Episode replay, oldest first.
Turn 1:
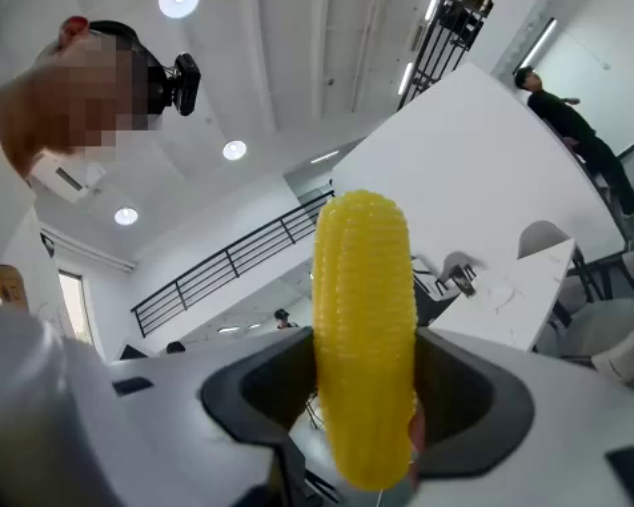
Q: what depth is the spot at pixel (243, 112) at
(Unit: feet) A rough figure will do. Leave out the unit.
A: 15
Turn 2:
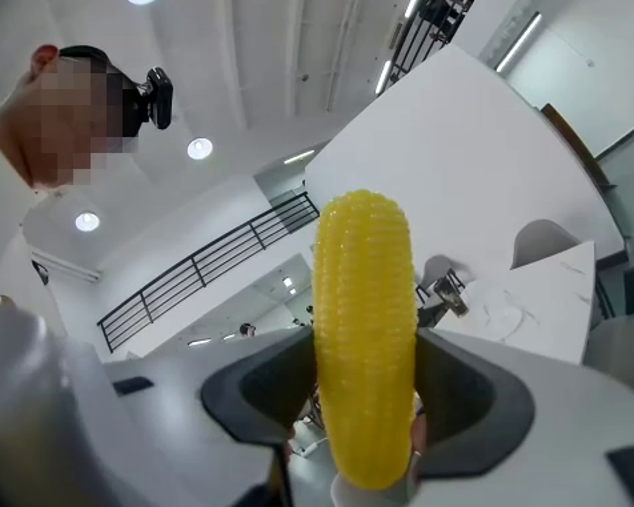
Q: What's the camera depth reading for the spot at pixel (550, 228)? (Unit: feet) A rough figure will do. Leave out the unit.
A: 2
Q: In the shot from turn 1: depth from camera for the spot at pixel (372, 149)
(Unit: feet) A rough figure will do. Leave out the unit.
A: 9
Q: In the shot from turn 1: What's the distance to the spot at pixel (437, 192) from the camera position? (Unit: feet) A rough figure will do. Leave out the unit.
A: 7
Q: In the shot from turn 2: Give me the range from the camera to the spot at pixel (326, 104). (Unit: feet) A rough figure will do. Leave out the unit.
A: 18
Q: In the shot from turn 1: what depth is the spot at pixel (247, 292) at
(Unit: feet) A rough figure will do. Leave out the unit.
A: 15
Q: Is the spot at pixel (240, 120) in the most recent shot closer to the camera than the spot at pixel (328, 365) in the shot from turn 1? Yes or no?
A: No
